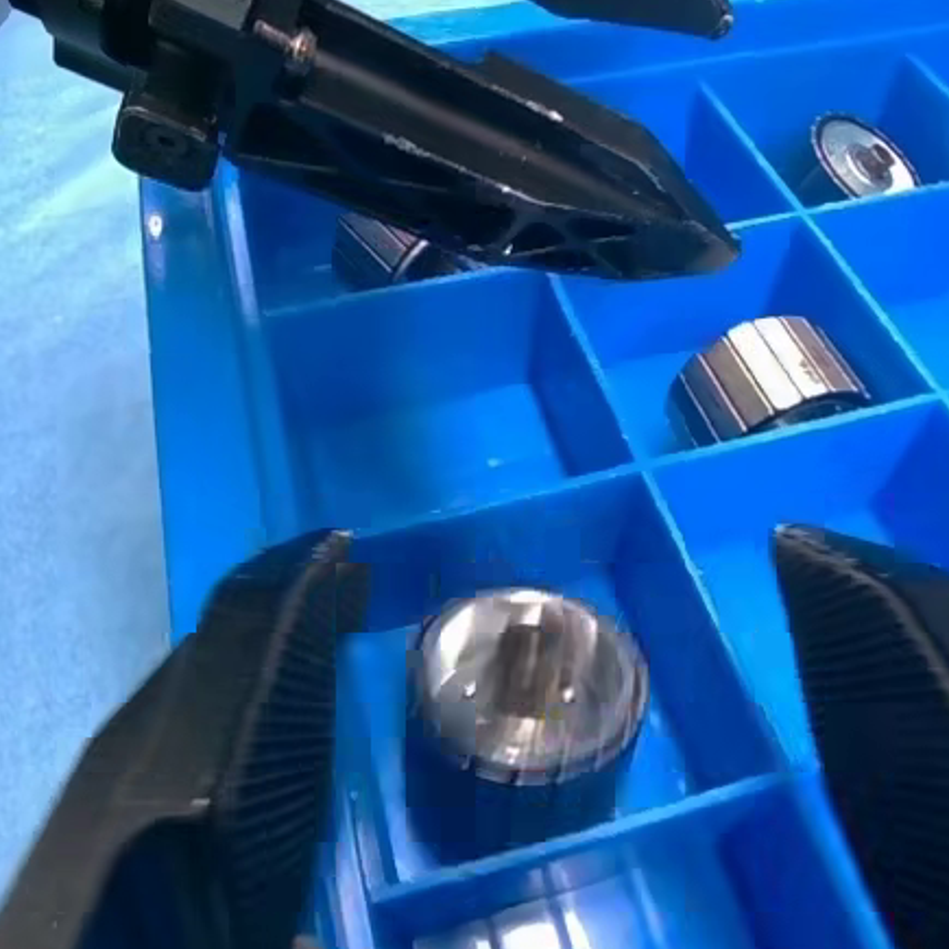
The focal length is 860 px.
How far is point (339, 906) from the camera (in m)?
0.095
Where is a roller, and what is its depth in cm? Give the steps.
Position in the image: (524, 694)
Opposite edges: (409, 723), (640, 723)
Span in pixels = 640 - 409 = 231 px
Real span ≈ 3.3 cm
Distance from the camera = focal length × real span / span in pixels = 860 × 3.3 / 231 = 12.3 cm
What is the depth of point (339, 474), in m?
0.181
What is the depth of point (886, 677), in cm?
7.6
